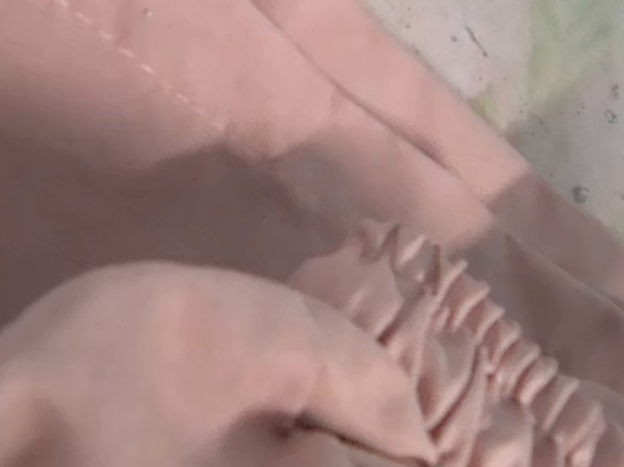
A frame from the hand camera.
So how far away from us is pixel (301, 161) in this picture? Answer in cm. No need to be exact.
=> About 11 cm
So how far away from us is pixel (298, 65) in this picture? Answer in cm. No need to be exact.
=> About 11 cm
So how far away from us is pixel (357, 1) in this picture? Answer in cm. No need to be exact.
=> About 12 cm
So how far away from us is pixel (370, 55) in this picture? Answer in cm. No need to be exact.
=> About 12 cm
So how far away from us is pixel (617, 70) in this picture? Answer in cm. No need to be exact.
=> About 16 cm
So how far away from us is pixel (56, 187) in this picture? Answer in cm. No need to be exact.
=> About 9 cm
